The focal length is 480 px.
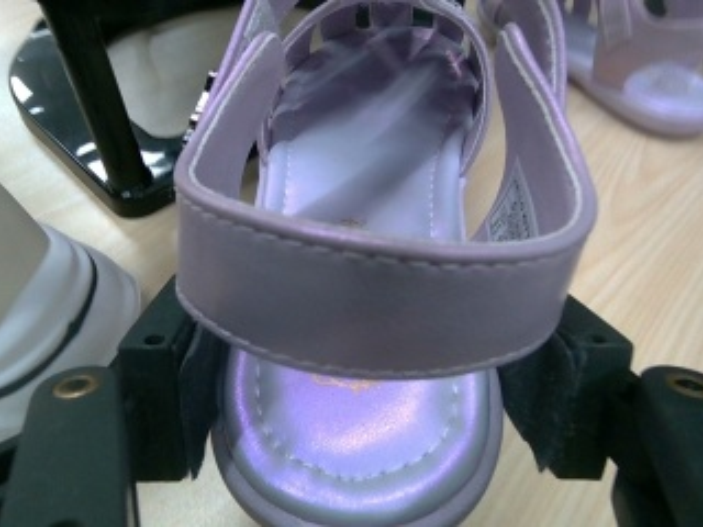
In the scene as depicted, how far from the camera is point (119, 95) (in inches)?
7.15

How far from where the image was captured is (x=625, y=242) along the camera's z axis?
219 mm

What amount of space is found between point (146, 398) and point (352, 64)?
0.341ft

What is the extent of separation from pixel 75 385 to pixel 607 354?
0.075 meters

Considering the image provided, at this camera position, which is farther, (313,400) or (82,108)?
(82,108)

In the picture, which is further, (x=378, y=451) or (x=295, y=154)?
(x=295, y=154)

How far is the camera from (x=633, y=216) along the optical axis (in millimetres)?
231

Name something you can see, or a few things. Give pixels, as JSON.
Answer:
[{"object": "small sewn label", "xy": [512, 216]}]

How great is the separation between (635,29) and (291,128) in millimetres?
224

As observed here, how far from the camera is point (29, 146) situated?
0.241 meters

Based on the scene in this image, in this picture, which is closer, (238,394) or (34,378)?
(238,394)

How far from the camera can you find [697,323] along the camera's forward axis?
19.1 cm

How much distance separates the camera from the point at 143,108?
0.868 ft

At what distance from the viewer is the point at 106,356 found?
0.137 metres

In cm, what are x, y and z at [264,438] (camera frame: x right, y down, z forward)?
(-1.3, 2.7, 7.1)

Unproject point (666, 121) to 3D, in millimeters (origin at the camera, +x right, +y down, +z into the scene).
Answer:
(169, -77, 272)

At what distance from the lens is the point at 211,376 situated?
0.080 m

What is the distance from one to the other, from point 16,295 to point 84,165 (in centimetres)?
11.7
